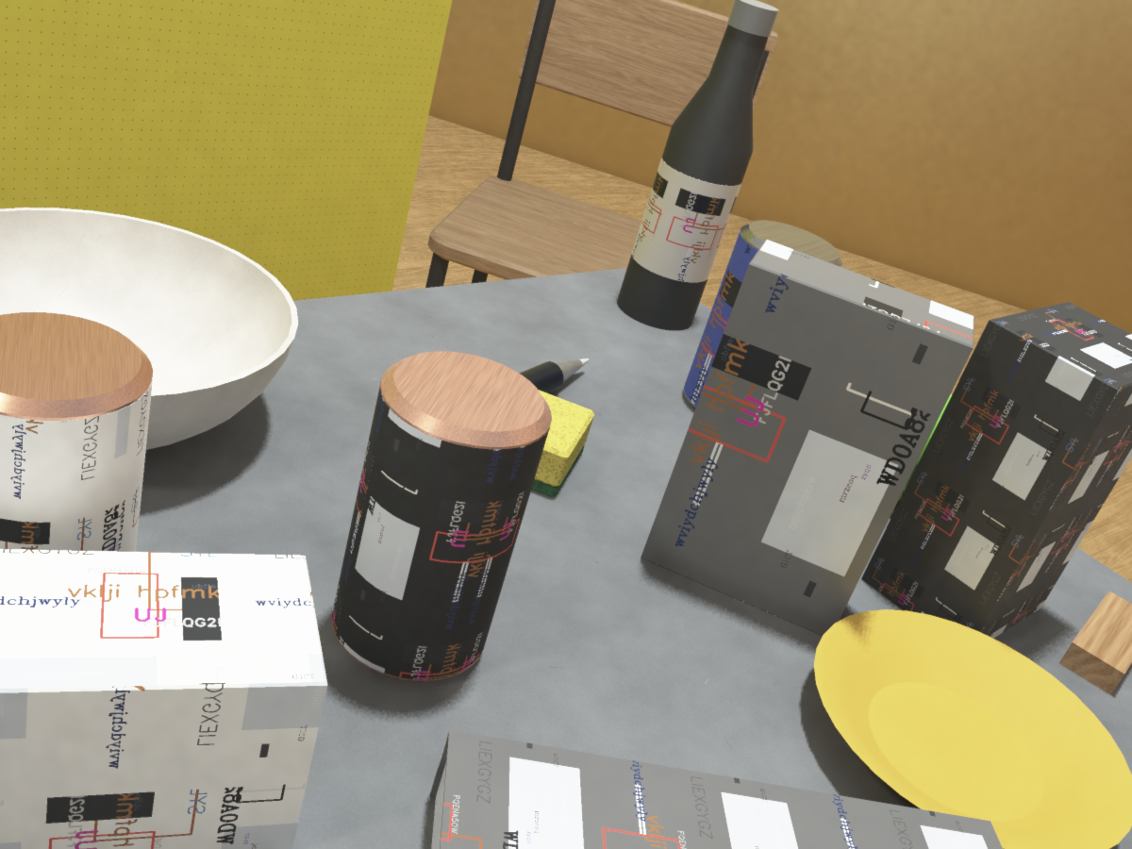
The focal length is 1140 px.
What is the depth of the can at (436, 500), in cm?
45.7
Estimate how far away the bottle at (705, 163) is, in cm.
80.1
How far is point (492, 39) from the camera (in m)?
3.84
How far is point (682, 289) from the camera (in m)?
0.83
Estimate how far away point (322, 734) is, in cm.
42.6
